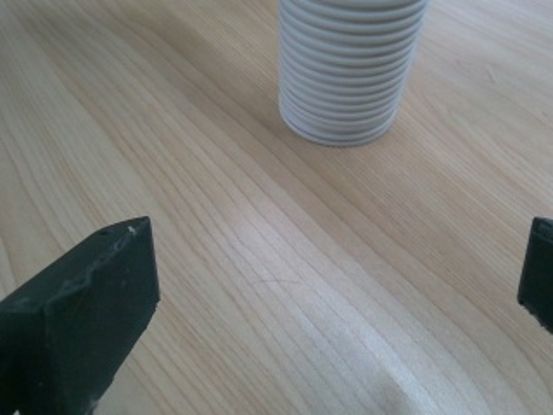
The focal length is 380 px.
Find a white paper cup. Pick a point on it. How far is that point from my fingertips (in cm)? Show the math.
Where the fingertips would meet: at (333, 229), depth ≈ 11.2 cm
White paper cup: at (346, 38), depth ≈ 16.4 cm
Forward = object depth − fingertip depth = 16.4 − 11.2 = 5.2 cm
Right of the fingertips ≈ 1.0 cm
Down from the fingertips ≈ -8.0 cm
Distance = √(forward² + right² + down²) = √(5.2² + 1.0² + (-8.0)²) = 9.6 cm
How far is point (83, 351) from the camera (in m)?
0.063
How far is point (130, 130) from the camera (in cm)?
21.9
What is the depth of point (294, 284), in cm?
16.6
